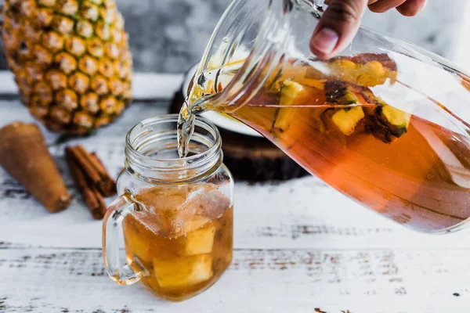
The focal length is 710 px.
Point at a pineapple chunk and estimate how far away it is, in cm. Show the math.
Location: (183, 271)
Endpoints: (155, 275), (211, 267)
Size in pixels = sqrt((211 - 155)^2 + (275 - 267)^2) = 57 px
Real size ≈ 4.3 cm
Distance from the camera = focal length * real size / size in pixels = 710 * 4.3 / 57 = 53.6 cm
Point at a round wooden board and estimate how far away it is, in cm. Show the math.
Location: (251, 155)
Endpoints: (170, 108), (305, 175)
Size in pixels = sqrt((305 - 170)^2 + (175 - 108)^2) = 151 px
Real size ≈ 14.2 cm
Distance from the camera = focal length * real size / size in pixels = 710 * 14.2 / 151 = 66.8 cm
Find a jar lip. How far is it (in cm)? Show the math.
Location: (170, 162)
Endpoints: (125, 145), (221, 145)
Size in pixels = 221 - 125 = 96 px
Real size ≈ 6.9 cm
Distance from the camera = focal length * real size / size in pixels = 710 * 6.9 / 96 = 51.0 cm
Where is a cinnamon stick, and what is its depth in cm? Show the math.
Location: (86, 187)
Endpoints: (66, 148), (102, 218)
Size in pixels = sqrt((102 - 66)^2 + (218 - 148)^2) = 79 px
Real size ≈ 7.2 cm
Distance from the camera = focal length * real size / size in pixels = 710 * 7.2 / 79 = 64.7 cm
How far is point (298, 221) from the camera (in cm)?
63.7
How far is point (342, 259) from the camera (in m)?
0.595
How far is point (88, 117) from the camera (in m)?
0.735
